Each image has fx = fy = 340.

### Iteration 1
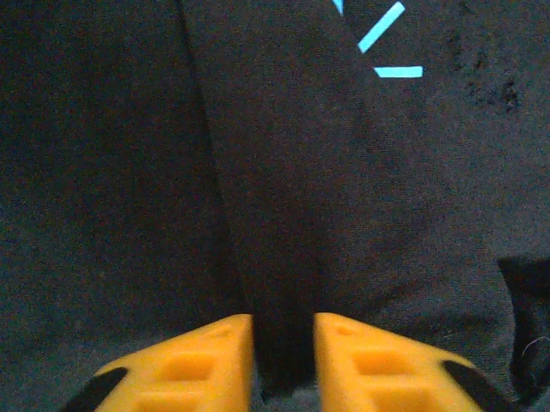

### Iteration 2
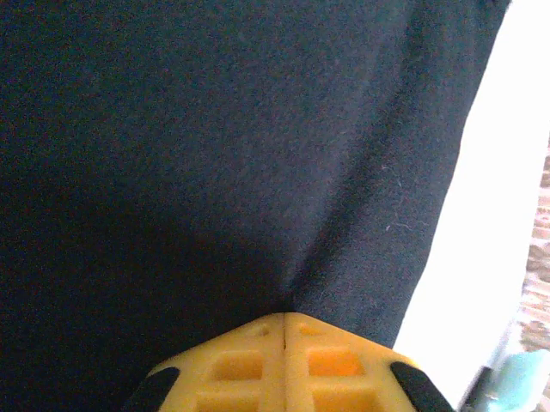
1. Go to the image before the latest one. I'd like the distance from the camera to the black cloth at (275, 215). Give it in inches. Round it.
4 inches
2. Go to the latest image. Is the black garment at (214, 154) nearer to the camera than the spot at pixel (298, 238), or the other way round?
The black garment at (214, 154)
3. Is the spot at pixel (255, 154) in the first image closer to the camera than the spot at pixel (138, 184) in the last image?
Nope
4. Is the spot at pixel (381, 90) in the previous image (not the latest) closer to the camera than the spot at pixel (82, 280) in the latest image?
Nope
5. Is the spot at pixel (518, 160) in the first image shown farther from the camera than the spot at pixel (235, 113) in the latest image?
Yep
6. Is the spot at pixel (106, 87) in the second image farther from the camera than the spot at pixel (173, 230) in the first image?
Nope
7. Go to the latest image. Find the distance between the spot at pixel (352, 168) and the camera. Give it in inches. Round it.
4 inches
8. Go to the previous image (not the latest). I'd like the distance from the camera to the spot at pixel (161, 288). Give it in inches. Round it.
4 inches
